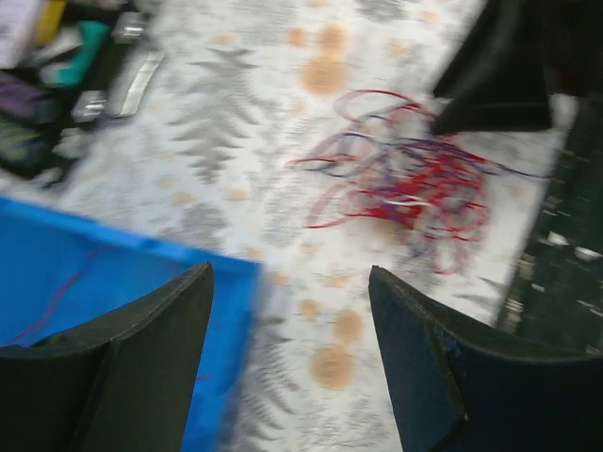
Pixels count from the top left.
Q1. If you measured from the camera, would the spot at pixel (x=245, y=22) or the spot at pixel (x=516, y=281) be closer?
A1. The spot at pixel (x=516, y=281)

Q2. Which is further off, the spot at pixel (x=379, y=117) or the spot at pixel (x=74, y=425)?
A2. The spot at pixel (x=379, y=117)

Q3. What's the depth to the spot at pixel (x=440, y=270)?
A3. Around 33.8 cm

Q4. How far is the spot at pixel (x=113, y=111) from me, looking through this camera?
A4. Around 40.8 cm

